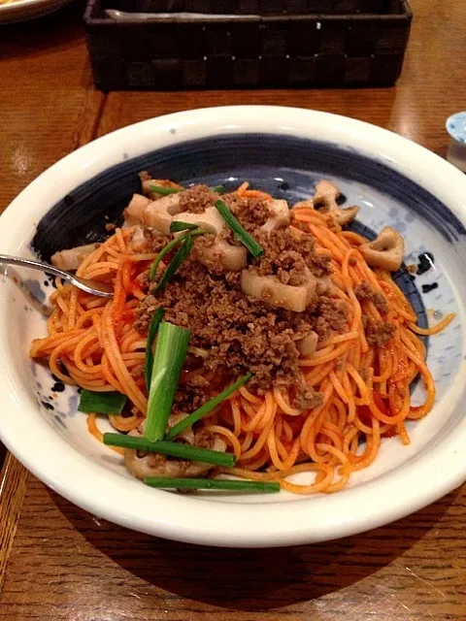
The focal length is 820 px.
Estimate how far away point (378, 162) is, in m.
0.471
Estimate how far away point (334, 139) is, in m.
0.482
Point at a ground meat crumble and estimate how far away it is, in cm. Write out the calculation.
Position in the image: (197, 199)
Opposite edges: (180, 204), (217, 194)
Span in pixels = sqrt((217 - 180)**2 + (204 - 194)**2) = 38 px
Actual span ~ 2.0 cm
Depth = focal length * actual span / span in pixels = 820 * 2.0 / 38 = 43.2 cm
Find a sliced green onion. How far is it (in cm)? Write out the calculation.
Position in the image: (214, 484)
Opposite edges: (144, 481), (279, 487)
Span in pixels = sqrt((279 - 144)**2 + (487 - 481)**2) = 135 px
Actual span ~ 5.9 cm
Depth = focal length * actual span / span in pixels = 820 * 5.9 / 135 = 35.8 cm
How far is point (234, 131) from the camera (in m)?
0.493
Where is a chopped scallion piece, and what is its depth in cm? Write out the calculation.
Position in the image: (171, 449)
Opposite edges: (104, 438), (235, 461)
Span in pixels = sqrt((235 - 104)**2 + (461 - 438)**2) = 133 px
Actual span ~ 5.9 cm
Depth = focal length * actual span / span in pixels = 820 * 5.9 / 133 = 36.4 cm
